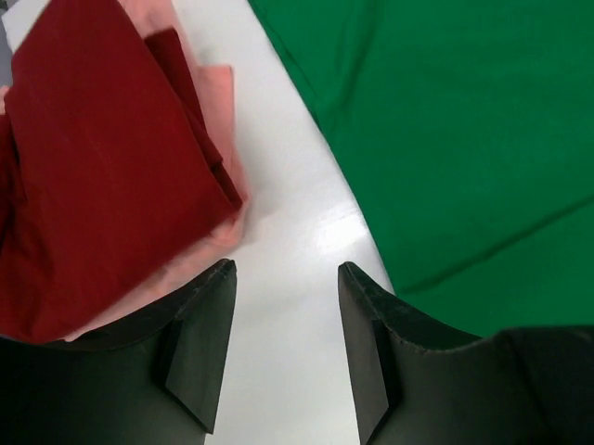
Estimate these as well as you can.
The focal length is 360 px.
Q1. Is the green cloth located at (450, 107) still farther away than 20 centimeters along the line the tool tip is pointing? Answer yes or no.
A1. No.

Q2. Approach-axis distance from fingertips to the red cloth located at (114, 180), please. No need to be exact. Answer in a sentence.
A2. The red cloth located at (114, 180) is 11 centimeters ahead.

Q3. Is the green cloth located at (450, 107) positioned to the left or right of the gripper in this frame? Tell me briefly.
A3. Right, as far as I can tell.

